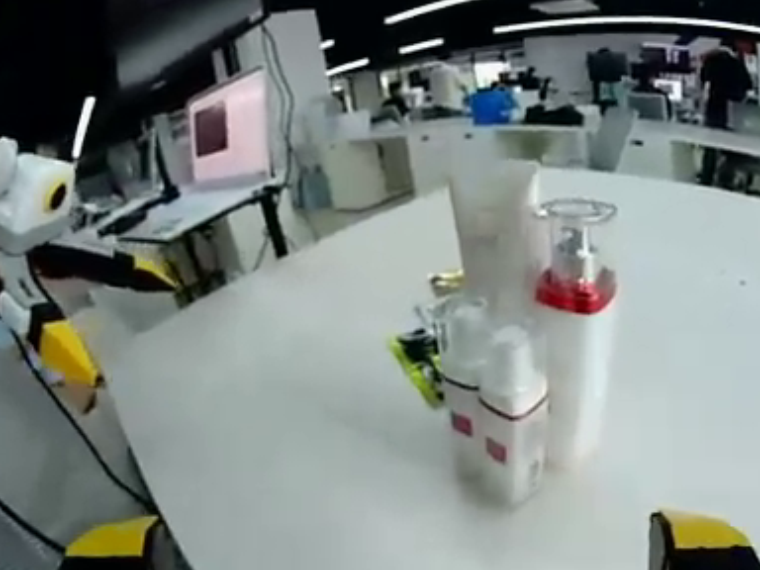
1. teleop here, will the small bottle @ (513, 384) fit between the pads at 10 mm open? (yes/no)
no
2. How far from the camera would you say the small bottle @ (513, 384) is?
Its depth is about 192 mm.
